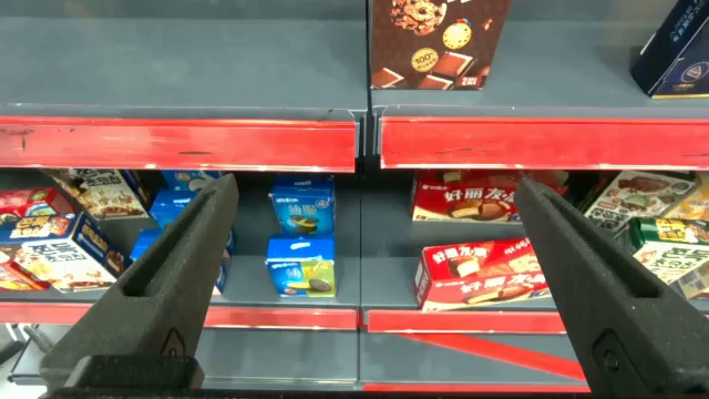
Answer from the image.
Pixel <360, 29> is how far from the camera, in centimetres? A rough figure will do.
Roughly 34 centimetres.
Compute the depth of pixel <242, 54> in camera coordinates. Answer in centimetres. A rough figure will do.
31 centimetres.
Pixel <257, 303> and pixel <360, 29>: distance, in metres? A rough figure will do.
About 0.45 metres.
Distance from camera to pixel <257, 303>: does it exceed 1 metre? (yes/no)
no
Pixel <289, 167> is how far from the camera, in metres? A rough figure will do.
0.29 metres.
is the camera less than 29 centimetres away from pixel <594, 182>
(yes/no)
no
